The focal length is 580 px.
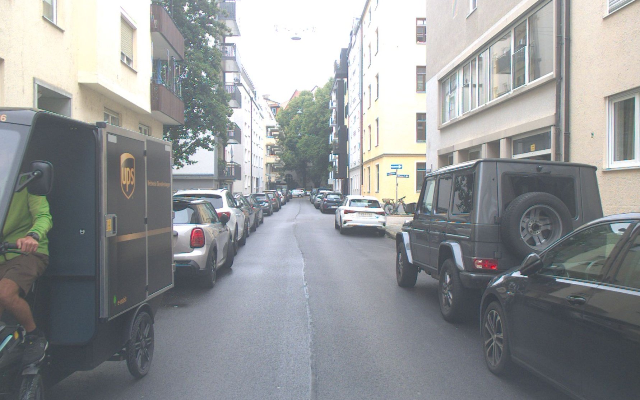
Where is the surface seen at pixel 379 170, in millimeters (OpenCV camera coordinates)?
(4524, -2161, 44385)

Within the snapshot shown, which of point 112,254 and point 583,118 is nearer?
point 112,254

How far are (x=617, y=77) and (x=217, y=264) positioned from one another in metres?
7.96

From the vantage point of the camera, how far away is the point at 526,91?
48.3 ft

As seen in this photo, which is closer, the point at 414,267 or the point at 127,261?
the point at 127,261

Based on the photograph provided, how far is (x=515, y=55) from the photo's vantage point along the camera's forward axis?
1572 centimetres

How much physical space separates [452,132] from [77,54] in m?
13.4

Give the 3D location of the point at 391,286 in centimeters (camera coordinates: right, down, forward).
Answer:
(124, 143, 1011)

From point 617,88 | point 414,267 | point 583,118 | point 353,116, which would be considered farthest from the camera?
point 353,116

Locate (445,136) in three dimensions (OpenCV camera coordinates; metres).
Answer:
(4.99, -2.40, 23.17)

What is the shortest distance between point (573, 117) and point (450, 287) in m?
6.76

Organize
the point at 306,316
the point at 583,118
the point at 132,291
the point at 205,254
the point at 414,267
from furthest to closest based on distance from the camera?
the point at 583,118 → the point at 414,267 → the point at 205,254 → the point at 306,316 → the point at 132,291

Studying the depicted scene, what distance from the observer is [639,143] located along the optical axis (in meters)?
10.2

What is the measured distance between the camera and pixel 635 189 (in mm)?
10117

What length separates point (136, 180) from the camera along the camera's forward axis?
4.66m

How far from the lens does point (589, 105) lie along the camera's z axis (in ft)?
38.3

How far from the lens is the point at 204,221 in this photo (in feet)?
31.2

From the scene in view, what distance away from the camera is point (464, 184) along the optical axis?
7067 mm

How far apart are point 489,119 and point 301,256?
24.7 feet

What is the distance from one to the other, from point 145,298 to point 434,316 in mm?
4098

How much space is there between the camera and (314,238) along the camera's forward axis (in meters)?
19.3

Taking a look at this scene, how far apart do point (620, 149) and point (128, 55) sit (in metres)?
14.5
